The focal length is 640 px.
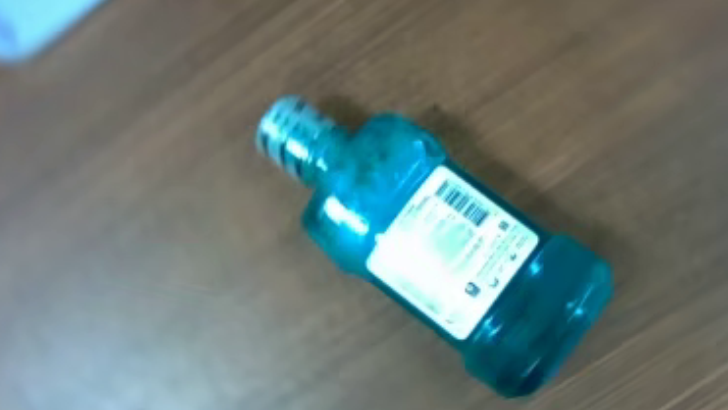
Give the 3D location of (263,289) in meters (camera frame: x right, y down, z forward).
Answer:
(-0.050, 0.044, 0.335)

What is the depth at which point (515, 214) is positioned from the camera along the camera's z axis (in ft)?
0.91

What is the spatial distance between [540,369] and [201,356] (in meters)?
0.18

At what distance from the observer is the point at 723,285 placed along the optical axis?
0.920 feet

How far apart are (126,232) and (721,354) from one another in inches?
12.12

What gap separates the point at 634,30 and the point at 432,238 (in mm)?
146

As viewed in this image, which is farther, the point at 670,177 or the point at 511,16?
the point at 511,16

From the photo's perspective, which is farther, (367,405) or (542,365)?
(367,405)

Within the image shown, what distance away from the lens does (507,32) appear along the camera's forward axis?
31.9 cm

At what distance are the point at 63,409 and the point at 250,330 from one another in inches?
4.38

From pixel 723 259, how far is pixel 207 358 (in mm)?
263

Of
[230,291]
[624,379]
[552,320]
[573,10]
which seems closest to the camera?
[552,320]

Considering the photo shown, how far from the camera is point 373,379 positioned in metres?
0.32

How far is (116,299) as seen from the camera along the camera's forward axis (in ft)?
1.16

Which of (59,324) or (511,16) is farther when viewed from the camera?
(59,324)

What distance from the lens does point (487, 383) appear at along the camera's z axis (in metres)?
0.28

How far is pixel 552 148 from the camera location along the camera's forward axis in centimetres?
30.7

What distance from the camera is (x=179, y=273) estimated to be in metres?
0.35

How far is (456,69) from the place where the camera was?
32.3 cm

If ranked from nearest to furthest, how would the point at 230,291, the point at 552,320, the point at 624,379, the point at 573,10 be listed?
the point at 552,320
the point at 624,379
the point at 573,10
the point at 230,291

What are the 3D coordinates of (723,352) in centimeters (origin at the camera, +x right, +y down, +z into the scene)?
(17.1, 6.9, 27.7)

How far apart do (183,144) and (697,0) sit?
27.0cm

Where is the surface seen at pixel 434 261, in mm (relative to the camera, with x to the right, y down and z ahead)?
(32, 25, 279)
